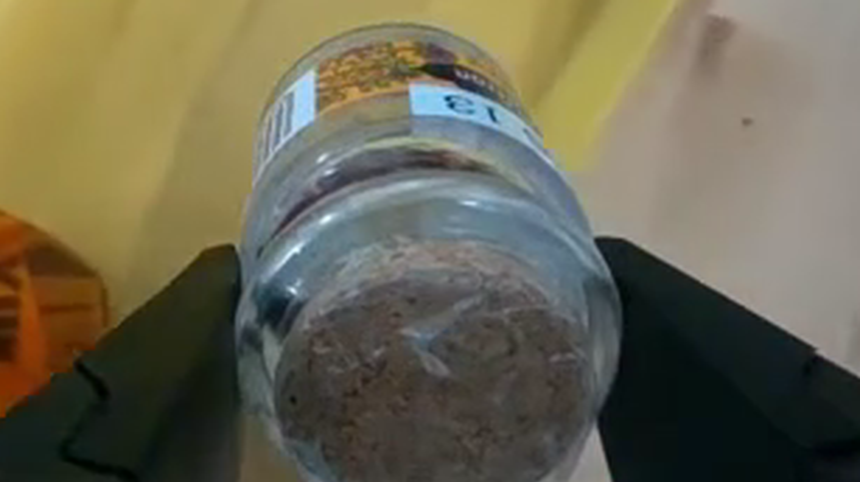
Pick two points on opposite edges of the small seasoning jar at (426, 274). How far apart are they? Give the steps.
Physical size: about 3.4 cm
Edges: (245, 274), (606, 274)
Size in pixels = 606 - 245 = 361 px
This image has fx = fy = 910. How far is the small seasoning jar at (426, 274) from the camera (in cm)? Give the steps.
Distance from the camera = focal length * physical size / size in pixels = 910 * 3.4 / 361 = 8.6 cm
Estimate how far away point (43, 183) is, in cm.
29.6
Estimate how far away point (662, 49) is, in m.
0.309
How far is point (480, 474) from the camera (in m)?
0.084
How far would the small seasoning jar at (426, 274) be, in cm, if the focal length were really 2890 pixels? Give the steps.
Distance from the camera = focal length * physical size / size in pixels = 2890 * 3.4 / 361 = 27.2 cm
